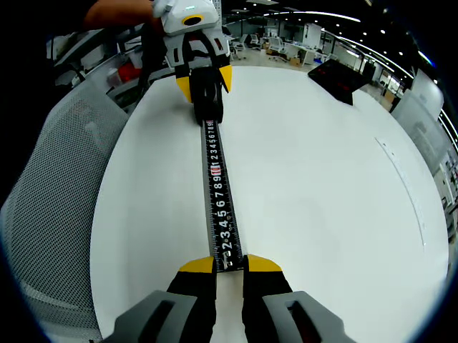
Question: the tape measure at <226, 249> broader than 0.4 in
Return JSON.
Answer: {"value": true}

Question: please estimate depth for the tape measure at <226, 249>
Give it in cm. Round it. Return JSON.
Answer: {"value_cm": 12}

